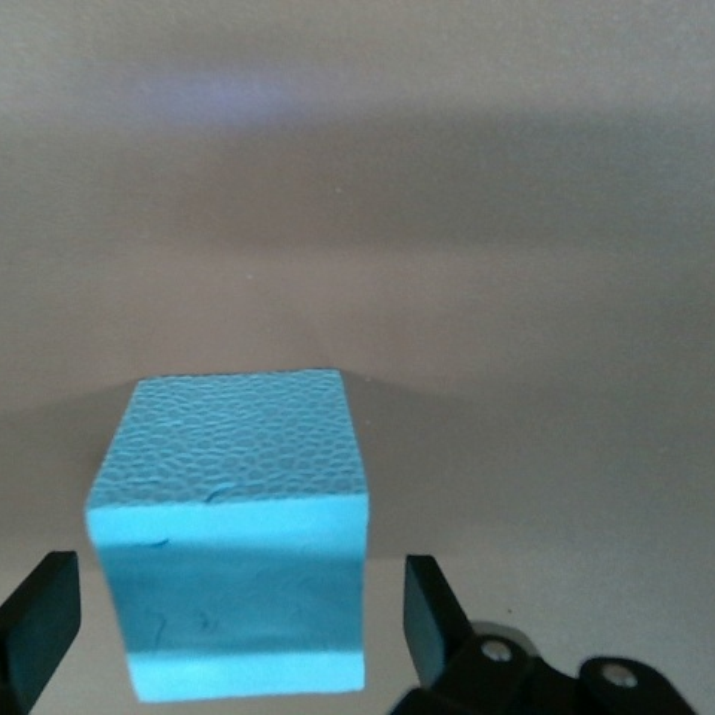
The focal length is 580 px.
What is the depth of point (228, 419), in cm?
14.8
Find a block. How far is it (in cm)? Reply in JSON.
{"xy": [230, 508], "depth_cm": 11.8}
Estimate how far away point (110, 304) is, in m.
0.161
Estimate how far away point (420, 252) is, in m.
0.156
